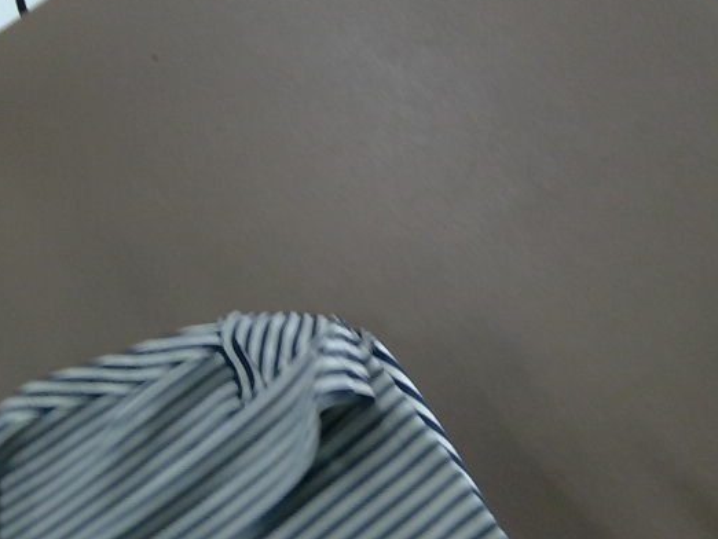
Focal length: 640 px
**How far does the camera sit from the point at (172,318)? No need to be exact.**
27cm.

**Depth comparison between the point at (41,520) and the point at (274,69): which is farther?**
The point at (274,69).

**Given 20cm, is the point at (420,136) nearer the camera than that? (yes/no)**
No.

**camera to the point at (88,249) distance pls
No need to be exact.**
29cm.

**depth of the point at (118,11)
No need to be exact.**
32cm.

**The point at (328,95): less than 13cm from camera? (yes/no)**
No.

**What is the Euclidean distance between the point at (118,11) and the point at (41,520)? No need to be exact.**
24cm.

